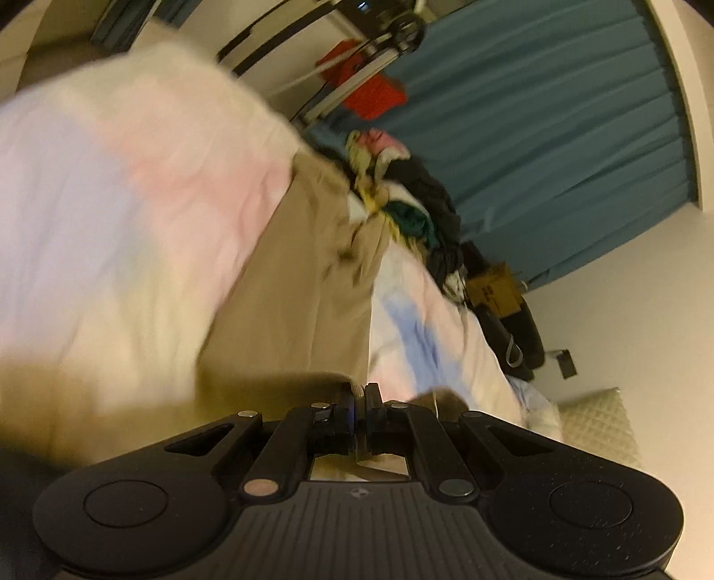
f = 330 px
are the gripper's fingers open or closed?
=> closed, or very nearly
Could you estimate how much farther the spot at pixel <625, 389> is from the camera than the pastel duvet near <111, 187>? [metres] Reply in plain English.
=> Along the optical axis, the spot at pixel <625, 389> is offset behind the pastel duvet near <111, 187> by 1.09 m.
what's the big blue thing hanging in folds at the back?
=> it's a curtain.
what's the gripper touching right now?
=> its fingertips are on a piece of tan fabric.
